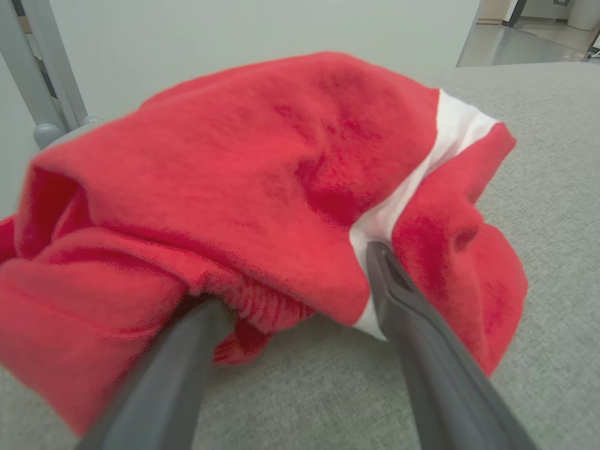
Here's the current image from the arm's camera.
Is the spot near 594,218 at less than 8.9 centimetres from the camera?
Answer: No.
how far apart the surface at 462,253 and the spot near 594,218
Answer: Best guess: 17.6 centimetres.
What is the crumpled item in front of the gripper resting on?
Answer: It is resting on a grey surface.
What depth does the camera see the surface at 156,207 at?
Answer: About 7.2 centimetres.
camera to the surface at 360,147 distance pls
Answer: The camera is 9.8 centimetres from the surface at 360,147.
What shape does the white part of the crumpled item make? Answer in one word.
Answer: Stripe
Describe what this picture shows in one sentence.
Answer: A crumpled red cloth with a white band lies on a grey surface, with two dark gripper fingers reaching toward it.
